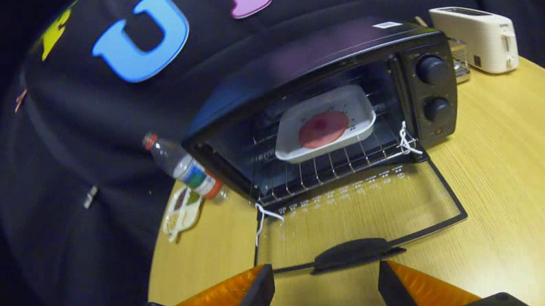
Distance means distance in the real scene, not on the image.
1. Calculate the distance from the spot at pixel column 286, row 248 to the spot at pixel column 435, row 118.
About 28.9 cm
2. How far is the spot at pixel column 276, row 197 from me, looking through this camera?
About 31.6 cm
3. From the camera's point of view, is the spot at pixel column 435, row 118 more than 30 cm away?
No
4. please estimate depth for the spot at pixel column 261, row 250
About 32.9 cm
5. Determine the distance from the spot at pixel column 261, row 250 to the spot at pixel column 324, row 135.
About 22.6 cm
